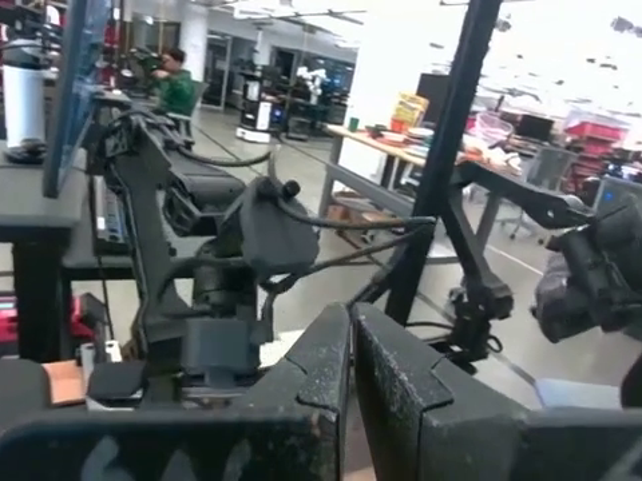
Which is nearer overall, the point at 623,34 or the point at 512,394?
the point at 512,394

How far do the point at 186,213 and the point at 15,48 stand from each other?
950 mm

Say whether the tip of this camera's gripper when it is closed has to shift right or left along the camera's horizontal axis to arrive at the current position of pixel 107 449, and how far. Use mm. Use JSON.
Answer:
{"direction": "left", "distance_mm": 25}

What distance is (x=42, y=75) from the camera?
102.4 centimetres

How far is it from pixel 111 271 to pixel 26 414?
1.667 ft

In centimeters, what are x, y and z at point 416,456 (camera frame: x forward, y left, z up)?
(6.1, -1.3, -3.0)

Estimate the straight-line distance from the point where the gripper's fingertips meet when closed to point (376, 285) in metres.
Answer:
0.55

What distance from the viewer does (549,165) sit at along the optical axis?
4.84 metres

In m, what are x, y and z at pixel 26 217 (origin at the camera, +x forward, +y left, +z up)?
(0.751, 0.523, 0.042)

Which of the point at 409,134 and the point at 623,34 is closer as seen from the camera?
the point at 409,134

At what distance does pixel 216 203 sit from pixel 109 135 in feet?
0.85

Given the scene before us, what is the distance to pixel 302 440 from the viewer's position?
0.116 feet

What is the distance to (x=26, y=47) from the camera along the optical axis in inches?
38.50

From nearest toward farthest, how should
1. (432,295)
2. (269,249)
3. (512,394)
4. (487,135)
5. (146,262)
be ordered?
(269,249), (146,262), (512,394), (487,135), (432,295)

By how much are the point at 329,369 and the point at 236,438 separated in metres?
0.04

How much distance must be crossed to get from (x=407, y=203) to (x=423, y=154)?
1.045 ft

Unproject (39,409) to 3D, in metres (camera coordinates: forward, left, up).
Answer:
(0.347, 0.232, -0.139)

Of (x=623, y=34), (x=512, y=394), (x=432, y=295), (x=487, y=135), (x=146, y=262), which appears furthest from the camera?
(x=623, y=34)

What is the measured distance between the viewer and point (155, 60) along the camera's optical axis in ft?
13.71

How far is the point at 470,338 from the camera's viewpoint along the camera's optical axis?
86.5 centimetres

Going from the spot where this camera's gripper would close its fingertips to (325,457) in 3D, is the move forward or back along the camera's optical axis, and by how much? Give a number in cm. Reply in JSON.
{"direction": "back", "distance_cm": 7.3}

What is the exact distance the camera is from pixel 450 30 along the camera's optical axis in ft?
15.06

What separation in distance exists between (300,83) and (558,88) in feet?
9.39

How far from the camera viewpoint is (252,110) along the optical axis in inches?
198.58

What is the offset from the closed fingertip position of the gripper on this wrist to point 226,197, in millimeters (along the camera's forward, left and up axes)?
(284, 94, 60)

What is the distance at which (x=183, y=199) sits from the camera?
37.6 cm

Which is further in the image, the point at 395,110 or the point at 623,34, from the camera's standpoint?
the point at 623,34
